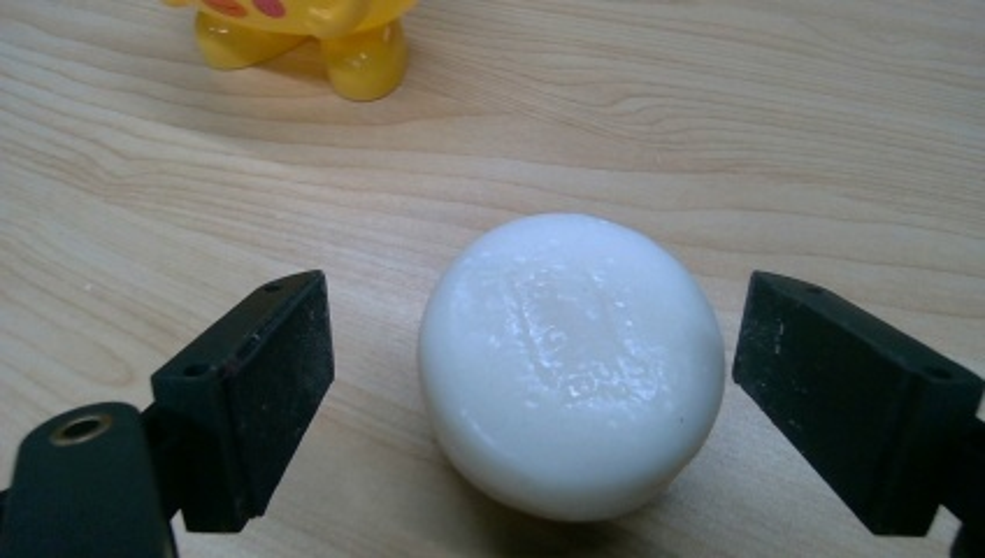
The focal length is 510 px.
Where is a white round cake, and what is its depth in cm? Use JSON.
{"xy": [572, 352], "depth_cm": 10.0}
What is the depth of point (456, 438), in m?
0.096
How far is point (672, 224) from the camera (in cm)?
16.1
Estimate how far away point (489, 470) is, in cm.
9.3
